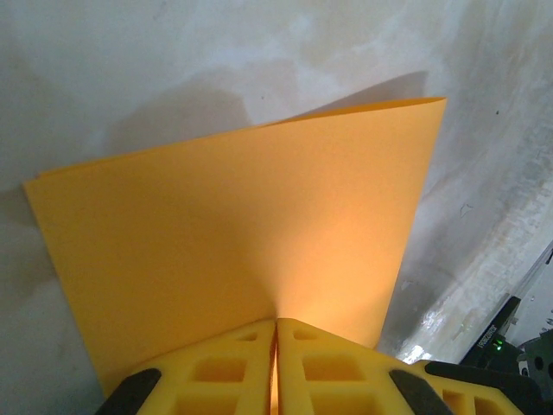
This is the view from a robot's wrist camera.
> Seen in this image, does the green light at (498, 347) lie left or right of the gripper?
right
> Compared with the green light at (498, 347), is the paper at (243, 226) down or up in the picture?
up
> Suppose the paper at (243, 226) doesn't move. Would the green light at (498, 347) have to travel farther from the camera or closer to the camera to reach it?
closer
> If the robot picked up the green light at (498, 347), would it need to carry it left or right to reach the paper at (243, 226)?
left
